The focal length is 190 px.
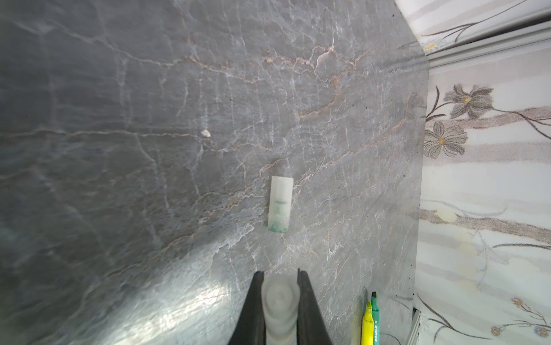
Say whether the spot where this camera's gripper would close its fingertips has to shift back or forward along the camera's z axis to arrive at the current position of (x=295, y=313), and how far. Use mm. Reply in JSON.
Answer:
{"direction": "back", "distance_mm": 27}

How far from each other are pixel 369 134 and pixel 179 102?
23.3cm

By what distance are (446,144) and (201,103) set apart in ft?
2.240

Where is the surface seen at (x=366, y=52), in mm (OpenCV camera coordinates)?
(102, -133, 233)

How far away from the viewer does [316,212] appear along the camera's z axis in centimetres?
17.9

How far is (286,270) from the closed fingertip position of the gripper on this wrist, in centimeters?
6.7

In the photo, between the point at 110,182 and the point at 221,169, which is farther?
the point at 221,169

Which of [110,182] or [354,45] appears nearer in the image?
[110,182]

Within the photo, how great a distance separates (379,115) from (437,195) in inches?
18.21

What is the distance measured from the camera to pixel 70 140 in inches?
2.71

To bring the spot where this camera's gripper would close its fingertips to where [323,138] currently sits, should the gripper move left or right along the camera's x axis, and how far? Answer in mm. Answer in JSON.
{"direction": "right", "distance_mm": 40}

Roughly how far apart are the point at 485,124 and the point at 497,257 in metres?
0.323

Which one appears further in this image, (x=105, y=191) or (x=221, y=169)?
(x=221, y=169)

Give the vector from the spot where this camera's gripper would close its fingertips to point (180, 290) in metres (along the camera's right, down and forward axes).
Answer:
(-0.051, 0.007, 0.005)

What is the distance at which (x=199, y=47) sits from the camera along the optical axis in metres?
0.098

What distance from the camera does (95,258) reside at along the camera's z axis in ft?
0.248

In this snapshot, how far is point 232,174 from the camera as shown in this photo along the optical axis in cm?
11.6

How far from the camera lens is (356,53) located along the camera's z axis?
214 millimetres

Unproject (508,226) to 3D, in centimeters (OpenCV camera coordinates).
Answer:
(56.5, 13.1, 47.9)

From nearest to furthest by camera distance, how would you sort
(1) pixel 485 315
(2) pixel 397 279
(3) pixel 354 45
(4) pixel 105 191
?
(4) pixel 105 191 → (3) pixel 354 45 → (2) pixel 397 279 → (1) pixel 485 315

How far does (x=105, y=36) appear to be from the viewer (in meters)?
0.073

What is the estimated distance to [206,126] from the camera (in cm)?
10.3

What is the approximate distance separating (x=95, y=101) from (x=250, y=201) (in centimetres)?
8.5

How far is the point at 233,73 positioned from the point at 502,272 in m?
0.768

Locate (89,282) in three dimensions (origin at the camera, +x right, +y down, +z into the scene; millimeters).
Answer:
(-75, 41, 75)

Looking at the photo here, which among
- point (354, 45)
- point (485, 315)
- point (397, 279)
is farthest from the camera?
point (485, 315)

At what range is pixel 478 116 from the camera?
500mm
